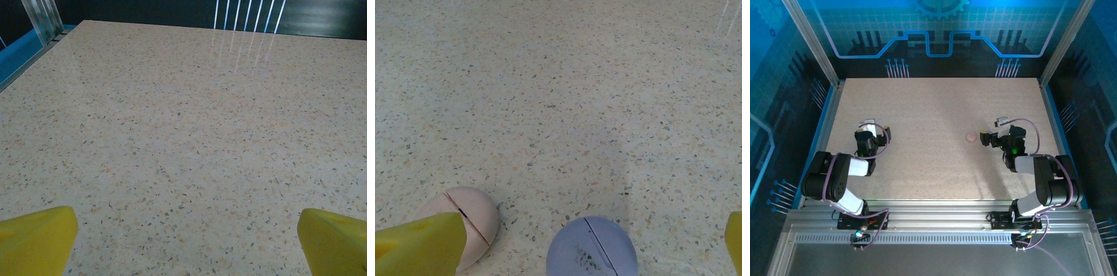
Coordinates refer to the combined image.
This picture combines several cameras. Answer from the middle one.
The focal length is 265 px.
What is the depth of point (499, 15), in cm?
34.3
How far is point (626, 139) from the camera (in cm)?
21.3
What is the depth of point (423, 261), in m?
0.072
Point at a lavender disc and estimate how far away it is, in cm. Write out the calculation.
Location: (590, 257)
Endpoints: (547, 251), (635, 251)
Size in pixels = 635 − 547 = 88 px
Actual size ≈ 4.8 cm
Distance = focal length × actual size / size in pixels = 265 × 4.8 / 88 = 14.5 cm
